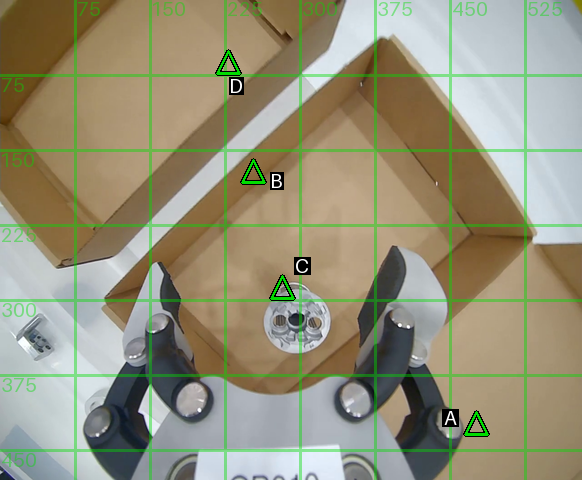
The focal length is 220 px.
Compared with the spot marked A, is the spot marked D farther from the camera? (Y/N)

Y

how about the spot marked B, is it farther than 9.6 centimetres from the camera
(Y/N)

Y

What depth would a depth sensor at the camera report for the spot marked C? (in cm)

Its depth is about 24.1 centimetres.

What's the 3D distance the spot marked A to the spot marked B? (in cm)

~29.3 centimetres

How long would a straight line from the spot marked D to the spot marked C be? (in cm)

My estimate is 24.3 centimetres.

